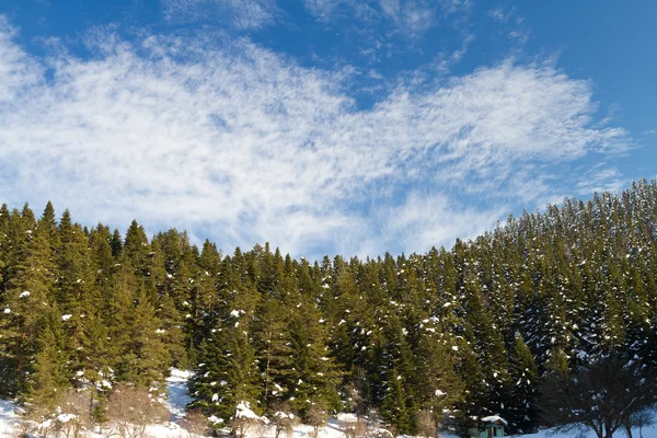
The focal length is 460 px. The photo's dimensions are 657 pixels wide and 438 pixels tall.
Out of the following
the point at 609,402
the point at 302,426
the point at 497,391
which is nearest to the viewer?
the point at 609,402

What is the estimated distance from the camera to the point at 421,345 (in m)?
65.2

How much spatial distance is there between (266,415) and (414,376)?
21034 millimetres

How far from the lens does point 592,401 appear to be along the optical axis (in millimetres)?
43312

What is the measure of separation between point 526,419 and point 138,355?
51.3 meters

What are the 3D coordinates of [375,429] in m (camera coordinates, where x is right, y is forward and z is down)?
(5.66, 55.88, 25.63)

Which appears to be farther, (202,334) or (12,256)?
(202,334)

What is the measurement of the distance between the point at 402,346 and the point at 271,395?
63.6ft

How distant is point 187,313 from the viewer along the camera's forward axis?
75.3 metres

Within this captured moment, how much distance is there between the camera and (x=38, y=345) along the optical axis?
4422 centimetres

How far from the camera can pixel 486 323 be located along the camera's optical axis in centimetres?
7800

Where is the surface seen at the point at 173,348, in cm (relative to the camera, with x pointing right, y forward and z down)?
(-2102, 6234, 1760)

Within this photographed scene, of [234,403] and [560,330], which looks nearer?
[234,403]

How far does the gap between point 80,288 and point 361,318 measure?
40545 millimetres

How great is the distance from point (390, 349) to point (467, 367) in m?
11.9

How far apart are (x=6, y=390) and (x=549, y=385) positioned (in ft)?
180

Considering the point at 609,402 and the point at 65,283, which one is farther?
the point at 65,283

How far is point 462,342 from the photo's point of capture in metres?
72.4

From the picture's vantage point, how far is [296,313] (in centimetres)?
6325

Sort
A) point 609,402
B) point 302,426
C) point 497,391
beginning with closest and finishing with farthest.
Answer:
point 609,402, point 302,426, point 497,391

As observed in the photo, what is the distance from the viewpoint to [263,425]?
50.7 metres

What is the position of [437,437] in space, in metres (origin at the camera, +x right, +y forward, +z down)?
(13.65, 57.59, 27.38)

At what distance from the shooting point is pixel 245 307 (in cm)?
6612
